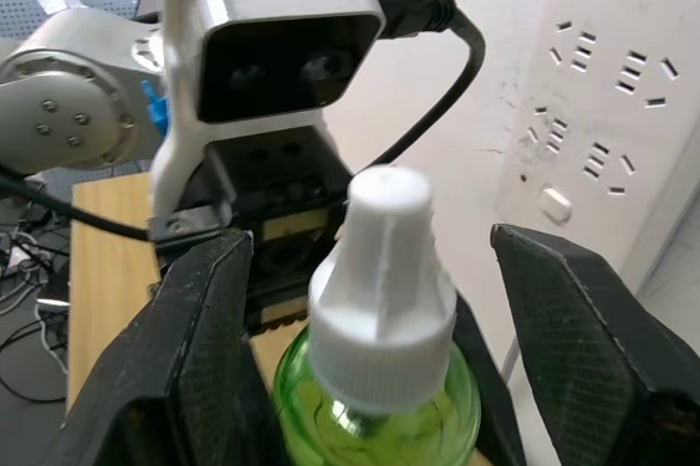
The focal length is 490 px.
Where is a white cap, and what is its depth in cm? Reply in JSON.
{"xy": [381, 297], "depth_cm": 8.2}
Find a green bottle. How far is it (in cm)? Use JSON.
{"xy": [376, 397], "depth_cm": 8.9}
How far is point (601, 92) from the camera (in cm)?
19.6
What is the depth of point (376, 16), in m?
0.110
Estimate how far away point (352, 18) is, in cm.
10.8
